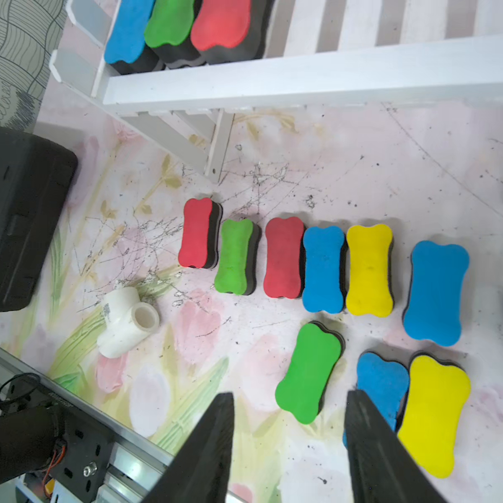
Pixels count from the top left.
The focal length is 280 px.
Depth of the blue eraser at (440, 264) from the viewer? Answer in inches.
The depth is 8.4 inches.

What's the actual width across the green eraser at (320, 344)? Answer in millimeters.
I'd put it at 34 millimeters.

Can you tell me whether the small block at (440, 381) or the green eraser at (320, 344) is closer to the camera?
Should be the small block.

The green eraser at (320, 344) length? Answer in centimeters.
Around 7.1 centimeters long.

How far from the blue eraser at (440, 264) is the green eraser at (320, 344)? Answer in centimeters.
About 11.1 centimeters, straight-line.

